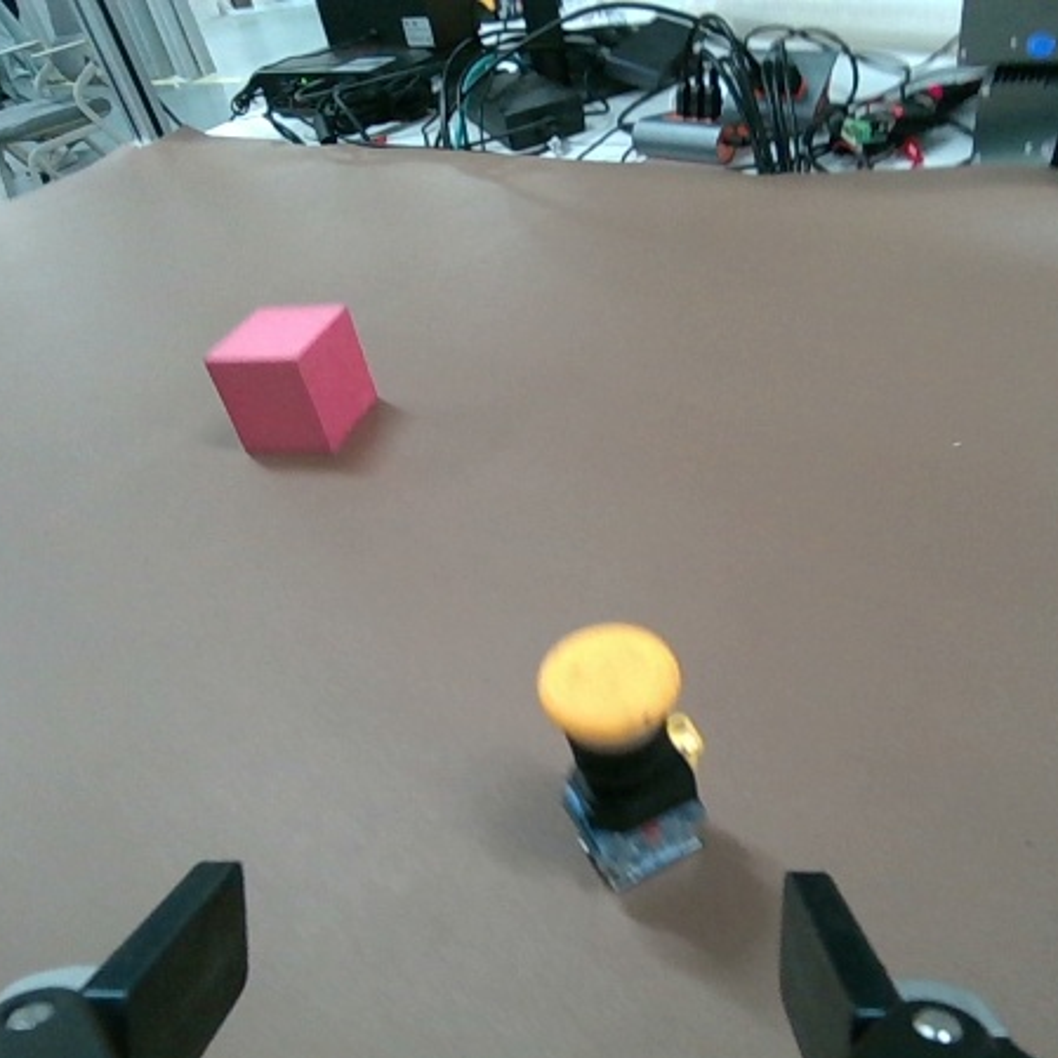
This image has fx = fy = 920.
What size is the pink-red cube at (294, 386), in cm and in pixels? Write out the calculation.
Real size ≈ 8.6 cm
Edge pixels: (267, 309), (317, 452)
Size in the image = √((317 - 267)² + (452 - 309)²) = 151 px
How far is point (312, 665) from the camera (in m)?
0.378
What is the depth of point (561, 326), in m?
0.572
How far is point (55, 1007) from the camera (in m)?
0.105
